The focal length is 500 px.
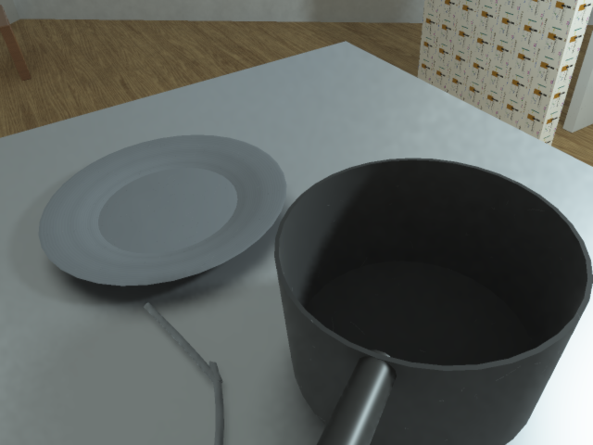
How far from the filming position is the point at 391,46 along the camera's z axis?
2.75m

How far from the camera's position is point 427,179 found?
1.361 feet

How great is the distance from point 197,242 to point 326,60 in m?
0.49

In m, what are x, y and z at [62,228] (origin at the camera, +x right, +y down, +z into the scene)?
(-0.248, 0.006, 0.532)

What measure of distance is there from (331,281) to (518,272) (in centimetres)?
15.8

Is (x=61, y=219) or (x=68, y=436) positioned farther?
(x=61, y=219)

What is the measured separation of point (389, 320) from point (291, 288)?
0.09 m

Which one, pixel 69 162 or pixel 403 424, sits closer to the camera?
pixel 403 424

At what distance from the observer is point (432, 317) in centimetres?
42.1

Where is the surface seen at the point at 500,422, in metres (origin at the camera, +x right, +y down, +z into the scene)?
(0.124, 0.121, 0.305)

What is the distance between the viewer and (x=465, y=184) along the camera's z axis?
1.326 feet

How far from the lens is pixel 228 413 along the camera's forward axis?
371 millimetres

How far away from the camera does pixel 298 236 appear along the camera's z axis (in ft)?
1.28

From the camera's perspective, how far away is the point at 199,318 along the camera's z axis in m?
0.44

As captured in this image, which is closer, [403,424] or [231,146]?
[403,424]

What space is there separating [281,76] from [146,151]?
11.44 inches

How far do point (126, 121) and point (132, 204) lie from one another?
0.717 ft

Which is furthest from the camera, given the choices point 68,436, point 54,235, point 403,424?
point 54,235

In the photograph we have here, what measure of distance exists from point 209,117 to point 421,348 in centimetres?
47.7

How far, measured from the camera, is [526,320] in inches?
15.84

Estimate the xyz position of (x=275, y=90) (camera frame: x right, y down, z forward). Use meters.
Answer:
(-0.033, -0.207, 0.788)

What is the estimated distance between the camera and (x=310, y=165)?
618mm

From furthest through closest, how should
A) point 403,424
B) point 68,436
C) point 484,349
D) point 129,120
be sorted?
1. point 129,120
2. point 484,349
3. point 68,436
4. point 403,424
